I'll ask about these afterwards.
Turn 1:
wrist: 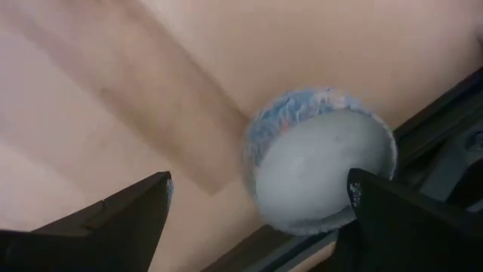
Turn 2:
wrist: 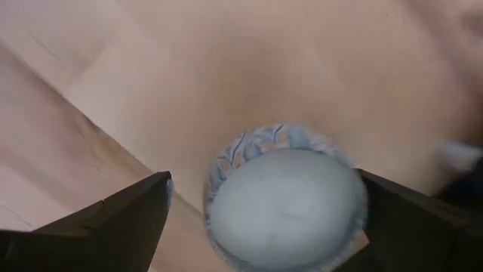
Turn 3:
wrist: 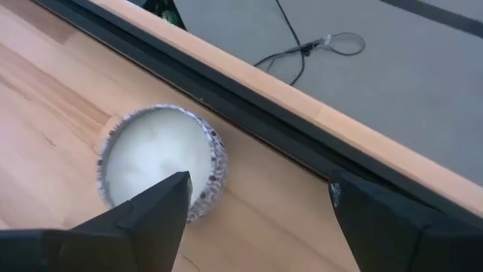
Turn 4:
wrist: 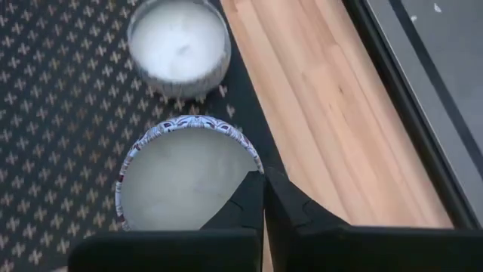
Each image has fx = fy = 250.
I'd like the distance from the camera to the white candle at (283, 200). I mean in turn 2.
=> About 8.6 cm.
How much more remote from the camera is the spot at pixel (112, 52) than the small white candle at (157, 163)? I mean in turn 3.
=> About 6.2 cm.
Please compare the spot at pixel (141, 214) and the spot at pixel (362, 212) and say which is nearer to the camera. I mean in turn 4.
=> The spot at pixel (141, 214).
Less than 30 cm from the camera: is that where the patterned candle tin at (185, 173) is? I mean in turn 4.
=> Yes.
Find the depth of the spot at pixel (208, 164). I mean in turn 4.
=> About 11.9 cm.
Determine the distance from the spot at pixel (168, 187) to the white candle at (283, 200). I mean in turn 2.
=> About 4.8 cm.
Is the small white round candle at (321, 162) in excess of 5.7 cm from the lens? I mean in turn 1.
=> Yes.
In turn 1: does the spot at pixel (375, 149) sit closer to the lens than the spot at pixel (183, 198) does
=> Yes.
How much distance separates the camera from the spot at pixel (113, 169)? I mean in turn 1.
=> About 12.3 cm.
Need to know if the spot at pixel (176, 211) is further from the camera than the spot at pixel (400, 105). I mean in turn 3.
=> No.
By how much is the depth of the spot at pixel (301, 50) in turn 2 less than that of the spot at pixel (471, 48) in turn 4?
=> 130.1 cm.
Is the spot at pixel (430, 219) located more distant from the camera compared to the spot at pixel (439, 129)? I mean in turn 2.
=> No.
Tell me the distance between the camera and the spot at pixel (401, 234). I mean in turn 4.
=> About 3.5 cm.
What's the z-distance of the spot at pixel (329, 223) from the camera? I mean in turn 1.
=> About 11.0 cm.
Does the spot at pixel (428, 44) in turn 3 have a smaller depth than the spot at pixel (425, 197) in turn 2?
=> No.
